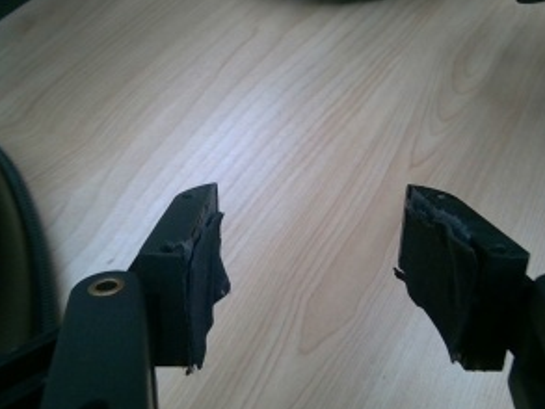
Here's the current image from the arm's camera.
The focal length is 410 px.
**Question:** I need the depth offset of point (4, 114) relative to point (421, 270), please.
**Answer:** roughly 0.104 metres

**Question:** I need the depth offset of point (129, 214) relative to point (17, 263), please.
**Answer:** roughly 0.043 metres

**Question:** I need the depth offset of point (343, 313) relative to point (13, 365), please.
**Answer:** roughly 0.133 metres

